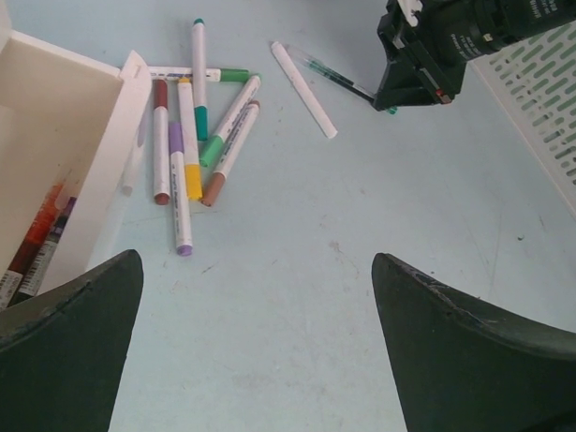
The estimated depth of the spot at pixel 74,315 from the camera is 9 centimeters.
The range from the camera to the spot at pixel 157,306 is 31 centimeters.
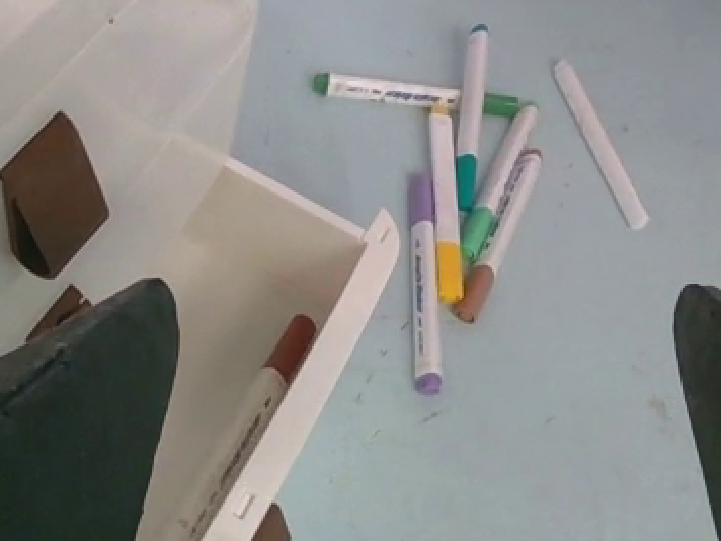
The estimated depth of the spot at pixel 136,408 from the camera is 14 centimeters.
The range from the camera to the spot at pixel 219,365 is 39 centimeters.
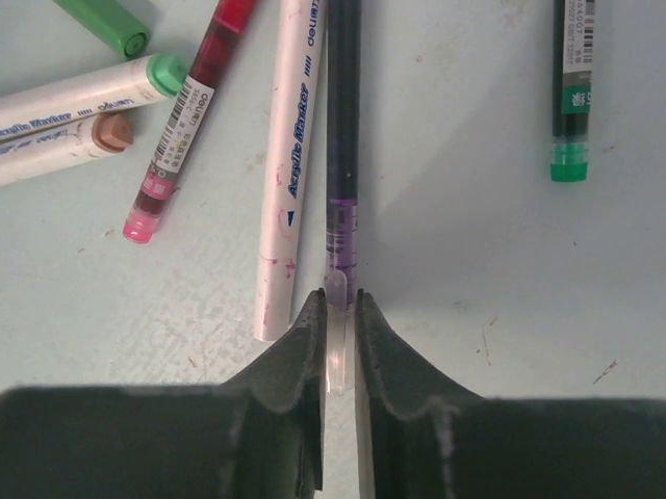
The estimated depth of the spot at pixel 375,63 from the camera is 13 centimeters.
The range from the camera to the spot at pixel 437,25 is 12 centimeters.
